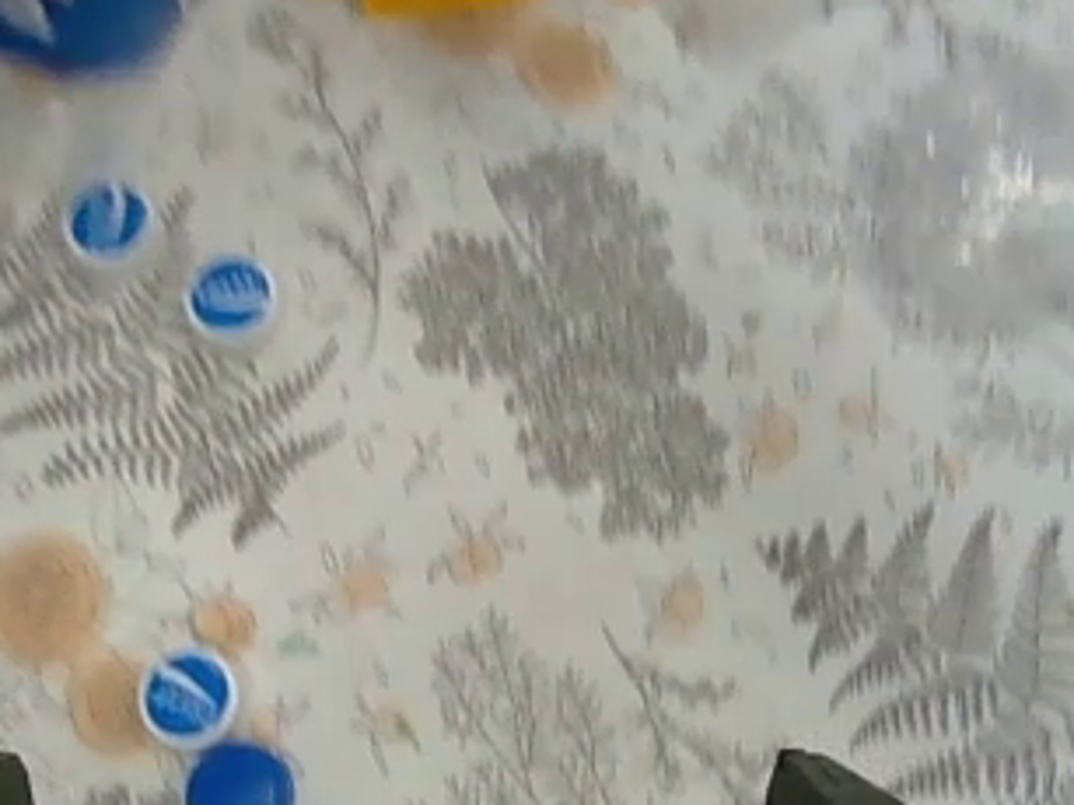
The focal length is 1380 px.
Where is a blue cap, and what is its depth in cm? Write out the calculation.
Position in the image: (243, 792)
Edge pixels: (187, 796), (295, 796)
Apparent span = 295 - 187 = 108 px
True span: about 3.1 cm
Distance from the camera = focal length * true span / apparent span = 1380 * 3.1 / 108 = 39.6 cm
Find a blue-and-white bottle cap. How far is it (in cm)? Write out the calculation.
Position in the image: (187, 694)
Edge pixels: (188, 649), (188, 750)
Apparent span = 750 - 649 = 101 px
True span: about 2.9 cm
Distance from the camera = focal length * true span / apparent span = 1380 * 2.9 / 101 = 39.6 cm
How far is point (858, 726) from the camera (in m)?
0.394
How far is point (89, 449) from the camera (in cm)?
42.5
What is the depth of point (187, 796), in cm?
39.5
